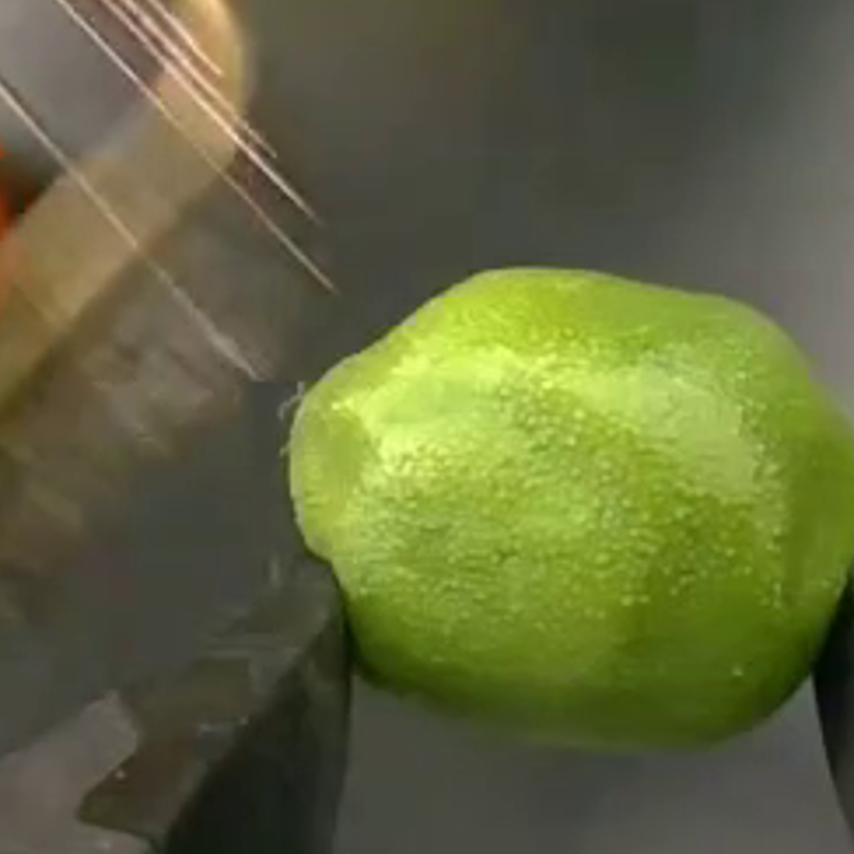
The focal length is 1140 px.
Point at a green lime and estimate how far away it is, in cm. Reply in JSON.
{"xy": [579, 453], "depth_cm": 9.3}
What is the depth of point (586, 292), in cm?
10.3
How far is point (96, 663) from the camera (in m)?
0.27
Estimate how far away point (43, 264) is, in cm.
28.9
